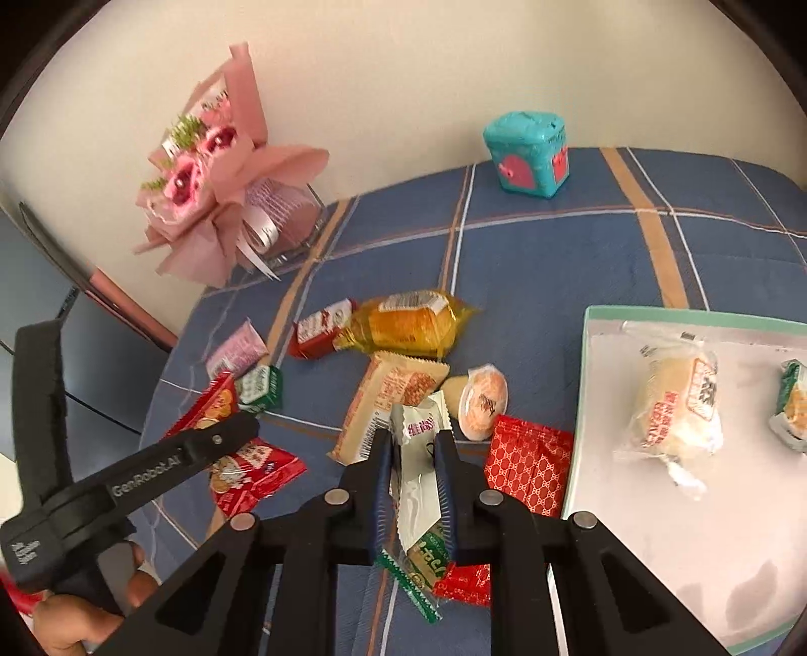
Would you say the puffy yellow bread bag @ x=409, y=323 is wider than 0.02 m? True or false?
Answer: true
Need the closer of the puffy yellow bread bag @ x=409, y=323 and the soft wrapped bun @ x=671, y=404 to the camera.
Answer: soft wrapped bun
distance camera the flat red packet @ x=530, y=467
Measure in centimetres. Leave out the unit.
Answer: 16.8
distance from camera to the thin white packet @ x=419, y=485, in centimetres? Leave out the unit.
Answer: 11.7
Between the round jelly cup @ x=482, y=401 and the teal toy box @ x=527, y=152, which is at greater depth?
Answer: teal toy box
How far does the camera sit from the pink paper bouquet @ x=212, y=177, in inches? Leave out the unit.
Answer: 9.2
